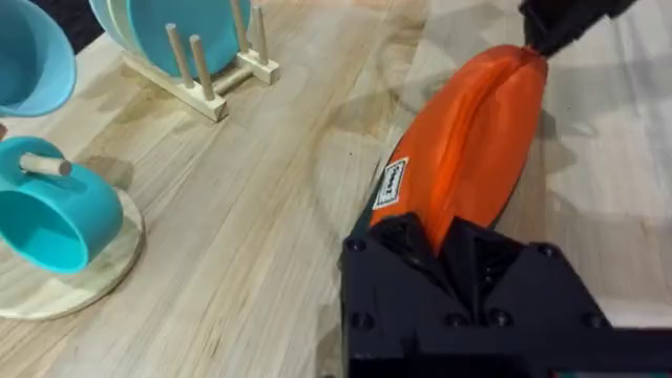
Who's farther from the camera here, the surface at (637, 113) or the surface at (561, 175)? surface at (637, 113)
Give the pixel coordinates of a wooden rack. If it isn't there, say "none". (201, 74)
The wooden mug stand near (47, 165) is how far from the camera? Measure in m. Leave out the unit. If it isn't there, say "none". 0.174
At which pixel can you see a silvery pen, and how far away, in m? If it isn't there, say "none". none
